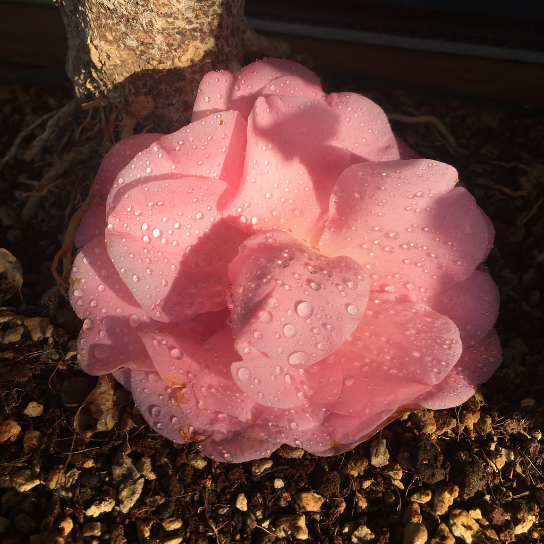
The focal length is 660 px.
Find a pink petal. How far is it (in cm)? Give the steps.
Location: (407, 226)
Edge pixels: (332, 198), (485, 253)
Size in the image = sqrt((485 - 332)**2 + (253 - 198)**2) = 163 px
Real size ~ 3.3 cm
Depth = focal length * real size / size in the image = 660 * 3.3 / 163 = 13.4 cm
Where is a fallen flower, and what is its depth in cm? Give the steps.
Location: (282, 271)
Edge pixels: (76, 238), (498, 307)
Size in the image = sqrt((498 - 76)**2 + (307 - 238)**2) = 428 px
Real size ~ 8.4 cm
Depth = focal length * real size / size in the image = 660 * 8.4 / 428 = 13.0 cm
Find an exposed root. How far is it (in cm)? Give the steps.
Location: (68, 247)
Edge pixels: (59, 289), (91, 188)
Size in the image = sqrt((91 - 59)**2 + (289 - 188)**2) = 106 px
Real size ~ 2.4 cm
Depth = focal length * real size / size in the image = 660 * 2.4 / 106 = 14.9 cm
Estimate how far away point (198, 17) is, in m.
0.148
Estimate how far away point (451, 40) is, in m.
0.200
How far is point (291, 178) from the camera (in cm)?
13.5
